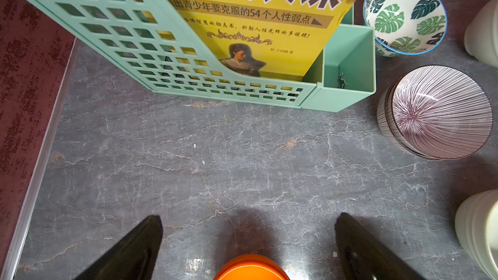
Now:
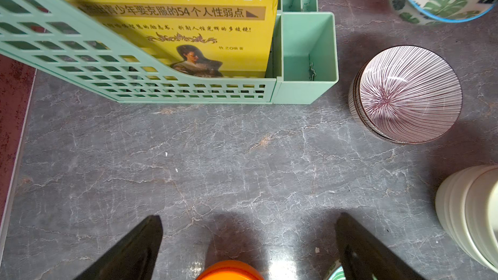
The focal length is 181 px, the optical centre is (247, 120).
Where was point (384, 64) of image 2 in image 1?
[414, 81]
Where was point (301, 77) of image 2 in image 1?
[332, 85]
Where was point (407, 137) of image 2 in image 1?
[435, 153]
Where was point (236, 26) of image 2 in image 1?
[296, 31]
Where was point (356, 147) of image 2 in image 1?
[379, 158]
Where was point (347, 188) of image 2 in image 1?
[368, 197]
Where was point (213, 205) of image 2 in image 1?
[236, 199]
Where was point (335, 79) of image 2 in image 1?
[373, 90]
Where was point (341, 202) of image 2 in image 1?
[362, 210]
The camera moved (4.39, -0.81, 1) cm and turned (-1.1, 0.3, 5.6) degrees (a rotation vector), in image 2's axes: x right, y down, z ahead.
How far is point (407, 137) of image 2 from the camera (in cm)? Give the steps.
Match in image 1: (435, 153)
Lens distortion: small
With the camera's turn undone = (435, 153) rotated by (1.1, -0.3, -5.6) degrees = (435, 131)
Shift in x = 435 - 407 = 28 px
Pixels from centre = 435 - 247 = 188 px
Depth = (focal length * move right - pixels from centre * move ahead) / shift = (181 * 4.39 - 188 * 1) / 28 = (794.59 - 188) / 28 = 606.59 / 28 = 21.7 cm
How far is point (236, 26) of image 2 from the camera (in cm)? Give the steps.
Match in image 1: (296, 31)
Lens distortion: small, but non-square pixels can throw off triangulation
Depth by eye ~ 14.7 cm
